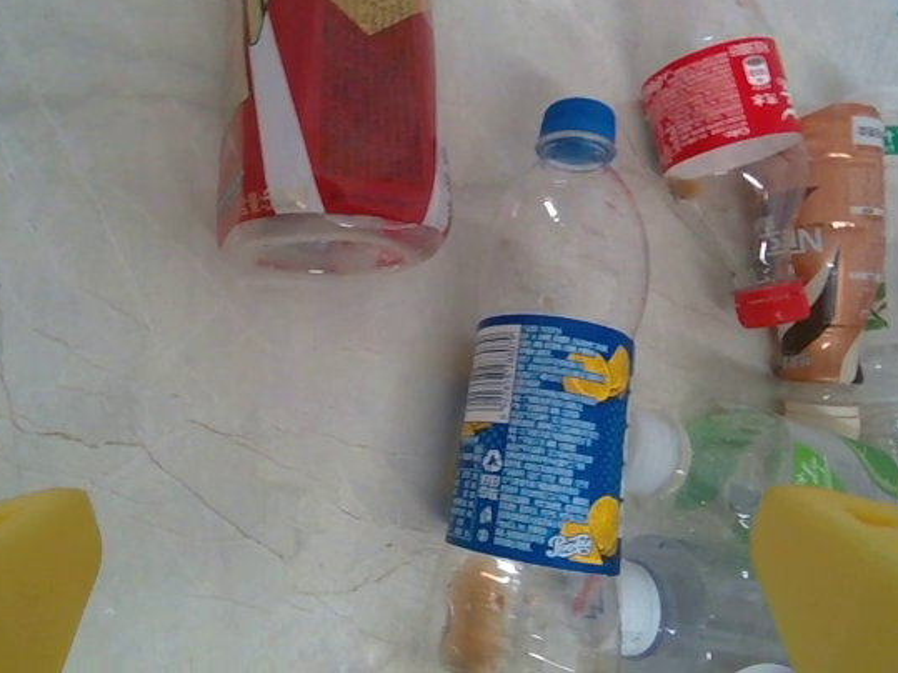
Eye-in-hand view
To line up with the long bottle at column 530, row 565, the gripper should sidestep right.
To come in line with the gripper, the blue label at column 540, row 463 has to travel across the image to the left.
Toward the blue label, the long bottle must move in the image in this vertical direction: up.
